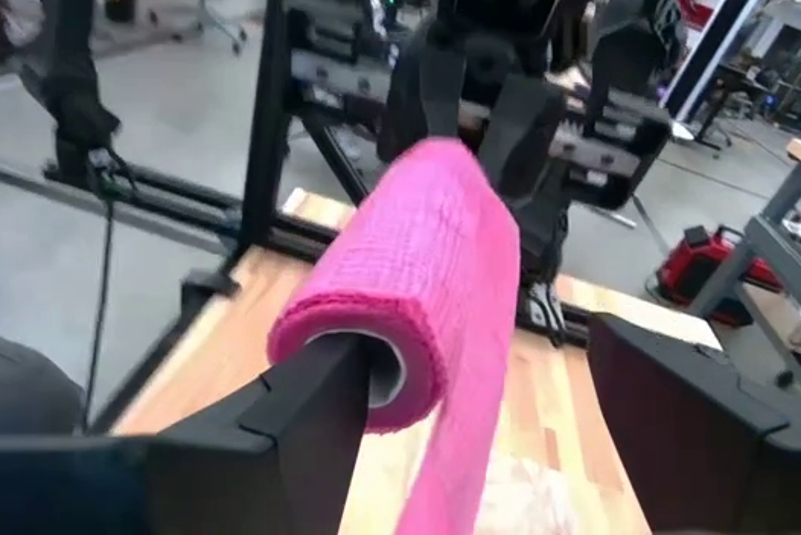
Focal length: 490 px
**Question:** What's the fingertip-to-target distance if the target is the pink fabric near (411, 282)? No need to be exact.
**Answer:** Looks like 0.02 m.

